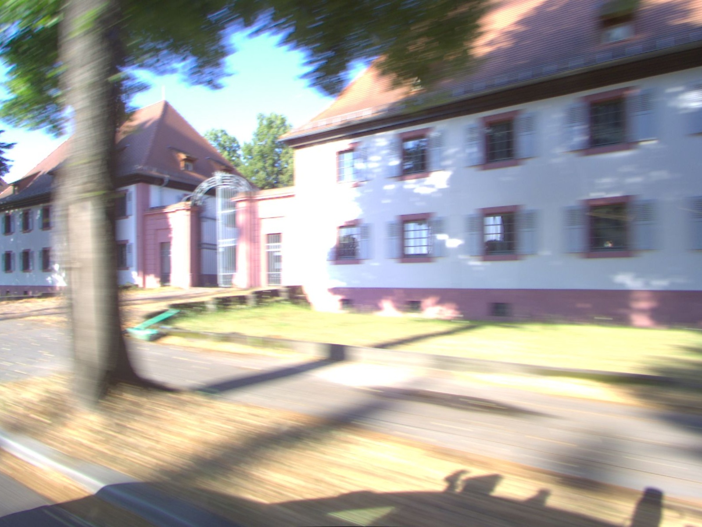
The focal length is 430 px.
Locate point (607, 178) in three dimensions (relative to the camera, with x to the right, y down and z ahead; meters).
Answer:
(7.54, -2.38, 12.74)

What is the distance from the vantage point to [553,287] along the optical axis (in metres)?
13.5

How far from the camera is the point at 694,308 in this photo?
1161 cm

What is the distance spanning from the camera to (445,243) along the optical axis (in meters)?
15.4

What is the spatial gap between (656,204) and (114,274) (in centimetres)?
1357

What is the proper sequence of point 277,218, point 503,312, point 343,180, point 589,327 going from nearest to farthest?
point 589,327 → point 503,312 → point 343,180 → point 277,218

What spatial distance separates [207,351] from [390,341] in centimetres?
343

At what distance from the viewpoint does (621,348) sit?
7879mm

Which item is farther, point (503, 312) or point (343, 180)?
point (343, 180)

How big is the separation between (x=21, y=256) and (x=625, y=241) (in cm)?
3976

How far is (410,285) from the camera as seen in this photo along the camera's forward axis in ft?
52.8

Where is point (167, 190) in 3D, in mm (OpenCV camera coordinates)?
(-11250, -4308, 26476)

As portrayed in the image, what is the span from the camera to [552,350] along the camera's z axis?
7.44m

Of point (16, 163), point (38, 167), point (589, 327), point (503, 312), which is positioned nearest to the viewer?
point (589, 327)

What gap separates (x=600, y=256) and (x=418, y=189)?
630 centimetres

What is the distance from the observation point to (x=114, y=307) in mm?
4122

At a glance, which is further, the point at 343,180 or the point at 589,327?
the point at 343,180

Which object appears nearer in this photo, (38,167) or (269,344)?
(269,344)

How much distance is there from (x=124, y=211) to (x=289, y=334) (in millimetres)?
5376

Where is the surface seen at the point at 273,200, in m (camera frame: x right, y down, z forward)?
(-3.58, -2.79, 20.05)

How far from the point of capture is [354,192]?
686 inches

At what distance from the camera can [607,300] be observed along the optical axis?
498 inches

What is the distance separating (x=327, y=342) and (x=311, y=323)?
11.3ft
